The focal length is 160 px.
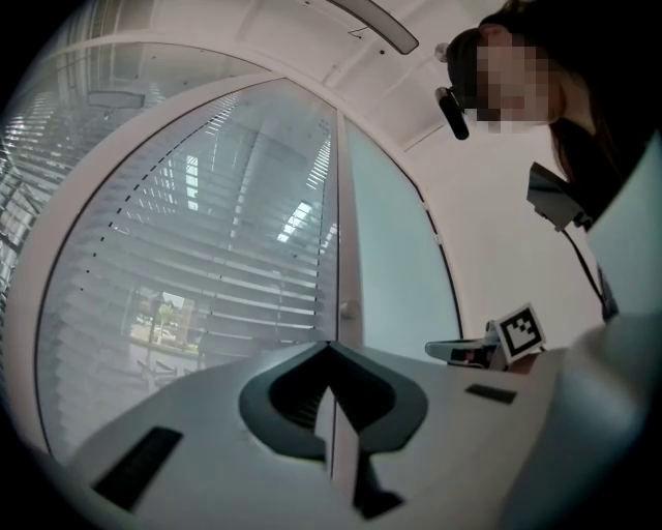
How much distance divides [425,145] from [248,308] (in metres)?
2.857

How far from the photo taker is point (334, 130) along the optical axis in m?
0.530

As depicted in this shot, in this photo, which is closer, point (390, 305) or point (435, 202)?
point (390, 305)

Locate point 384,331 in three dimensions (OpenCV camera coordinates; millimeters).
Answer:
(123, 157, 341)

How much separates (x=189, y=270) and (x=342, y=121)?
93.2 centimetres

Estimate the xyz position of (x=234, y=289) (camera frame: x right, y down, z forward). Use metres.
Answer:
(-0.121, 0.030, 0.175)

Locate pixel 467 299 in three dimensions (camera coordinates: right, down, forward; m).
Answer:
(1.046, 0.268, 0.970)

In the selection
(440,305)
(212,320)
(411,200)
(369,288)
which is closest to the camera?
(212,320)

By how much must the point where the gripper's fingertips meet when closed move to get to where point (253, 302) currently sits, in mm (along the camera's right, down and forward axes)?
(-107, -5, 74)

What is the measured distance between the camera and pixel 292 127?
37.6cm

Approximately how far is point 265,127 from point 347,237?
37.0 centimetres

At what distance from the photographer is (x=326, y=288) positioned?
252 millimetres

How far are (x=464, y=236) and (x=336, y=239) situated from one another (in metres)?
1.438

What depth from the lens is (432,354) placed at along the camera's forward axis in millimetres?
225

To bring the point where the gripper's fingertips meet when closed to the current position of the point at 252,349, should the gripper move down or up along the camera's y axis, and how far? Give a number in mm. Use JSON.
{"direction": "down", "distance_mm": 48}

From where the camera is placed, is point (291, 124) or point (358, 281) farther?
point (291, 124)

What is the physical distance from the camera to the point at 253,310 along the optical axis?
0.593 feet

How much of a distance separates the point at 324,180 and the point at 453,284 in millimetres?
1017

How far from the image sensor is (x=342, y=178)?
1.258 feet

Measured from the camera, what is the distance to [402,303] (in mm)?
426

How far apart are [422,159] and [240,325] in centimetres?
260.9

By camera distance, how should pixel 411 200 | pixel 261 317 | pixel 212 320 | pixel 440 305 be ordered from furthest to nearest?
pixel 411 200 → pixel 440 305 → pixel 261 317 → pixel 212 320

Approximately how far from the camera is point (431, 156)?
1.635m

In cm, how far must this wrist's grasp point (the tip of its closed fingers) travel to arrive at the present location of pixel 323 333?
12.6

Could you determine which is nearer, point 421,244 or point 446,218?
point 421,244

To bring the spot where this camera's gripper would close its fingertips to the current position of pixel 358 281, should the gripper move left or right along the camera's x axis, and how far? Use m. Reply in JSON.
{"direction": "right", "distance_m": 0.040}

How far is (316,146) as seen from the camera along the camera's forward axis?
0.405 m
